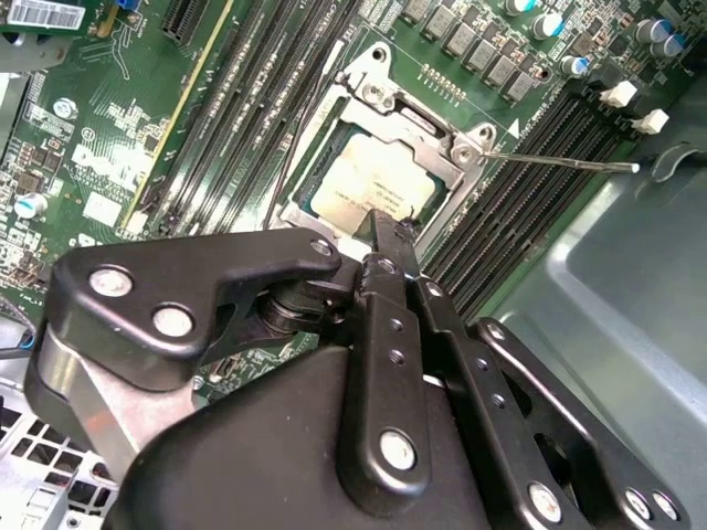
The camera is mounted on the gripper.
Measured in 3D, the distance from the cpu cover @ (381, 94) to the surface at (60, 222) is 15 centimeters.
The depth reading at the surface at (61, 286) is 6 centimeters.
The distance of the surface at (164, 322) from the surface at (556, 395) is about 9 centimeters.
